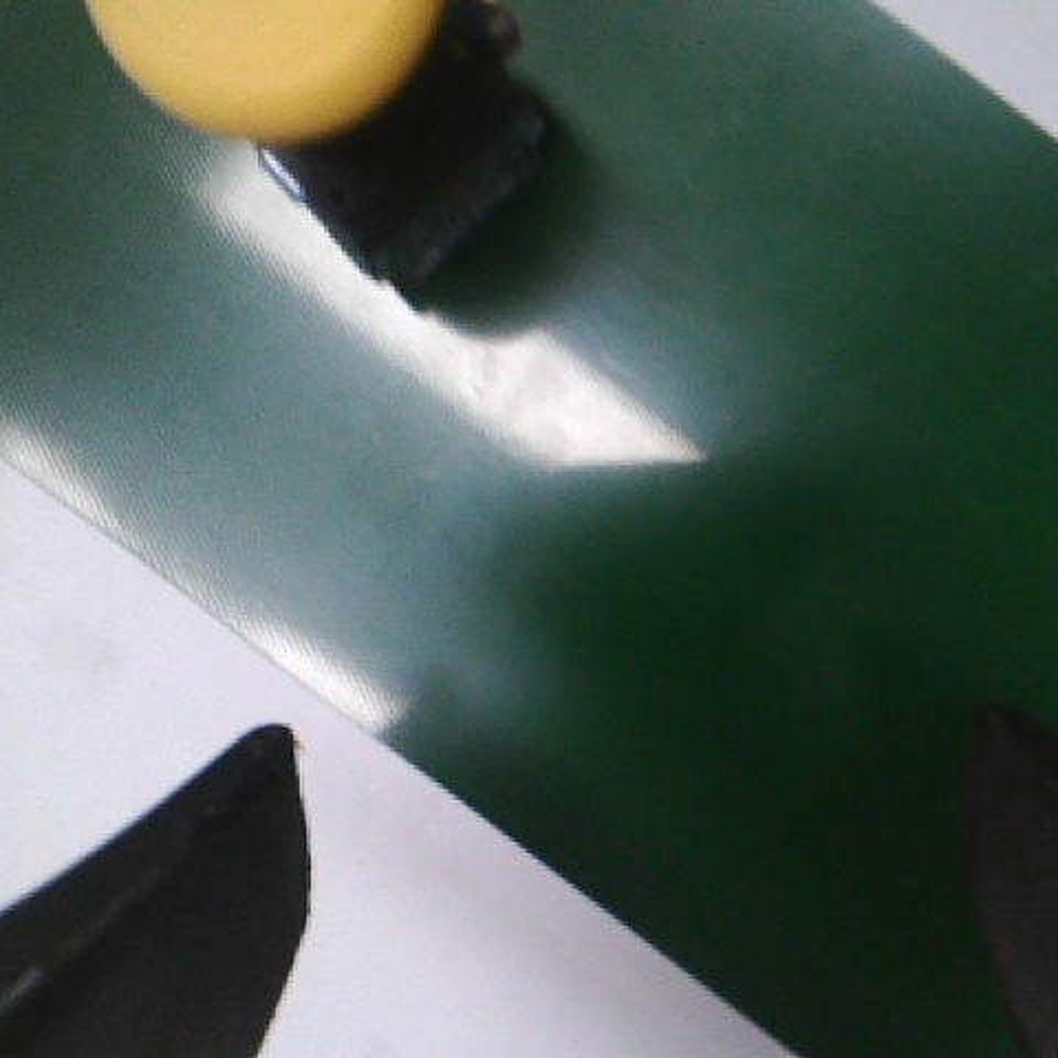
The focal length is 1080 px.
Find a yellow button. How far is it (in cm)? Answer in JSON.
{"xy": [274, 71], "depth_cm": 10.9}
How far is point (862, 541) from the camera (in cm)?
18.4
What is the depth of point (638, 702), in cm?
18.5
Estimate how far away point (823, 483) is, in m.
0.184
